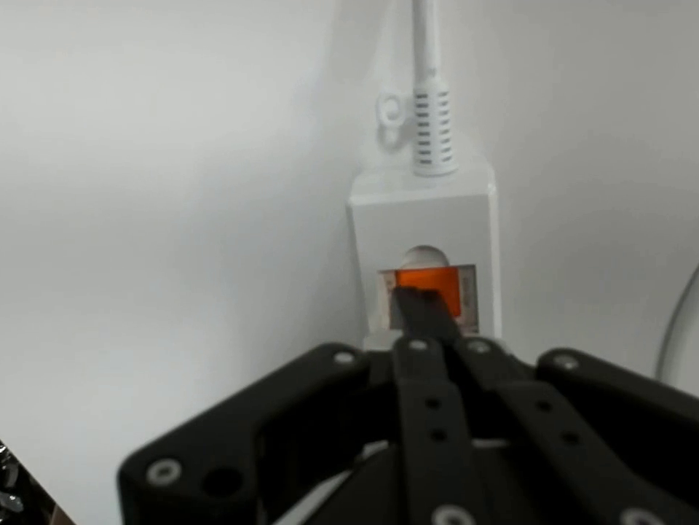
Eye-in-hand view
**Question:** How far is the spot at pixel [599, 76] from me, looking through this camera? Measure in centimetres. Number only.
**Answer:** 18.4

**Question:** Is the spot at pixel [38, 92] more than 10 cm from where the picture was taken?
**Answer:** Yep

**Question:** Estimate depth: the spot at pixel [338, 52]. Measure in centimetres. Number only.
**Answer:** 19.3

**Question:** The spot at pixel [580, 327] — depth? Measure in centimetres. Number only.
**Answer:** 22.2

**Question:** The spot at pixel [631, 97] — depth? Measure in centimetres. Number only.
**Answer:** 18.5

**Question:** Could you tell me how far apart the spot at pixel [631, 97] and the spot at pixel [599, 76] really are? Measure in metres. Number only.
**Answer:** 0.013

